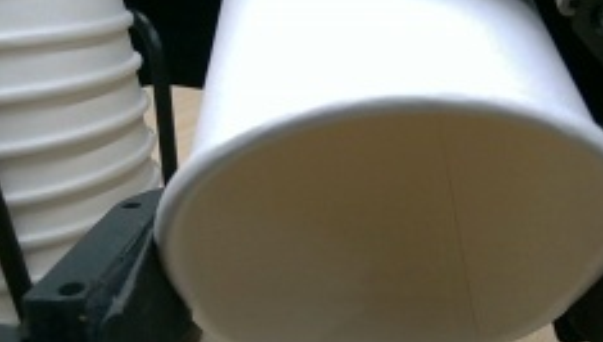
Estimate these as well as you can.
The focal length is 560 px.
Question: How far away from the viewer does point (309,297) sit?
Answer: Roughly 8.4 cm.

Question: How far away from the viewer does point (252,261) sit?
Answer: Roughly 7.8 cm.

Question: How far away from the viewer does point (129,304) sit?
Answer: Roughly 7.2 cm.

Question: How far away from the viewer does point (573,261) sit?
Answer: Roughly 7.7 cm.

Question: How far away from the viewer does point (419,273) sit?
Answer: Roughly 8.0 cm.

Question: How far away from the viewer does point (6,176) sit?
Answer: Roughly 16.0 cm.

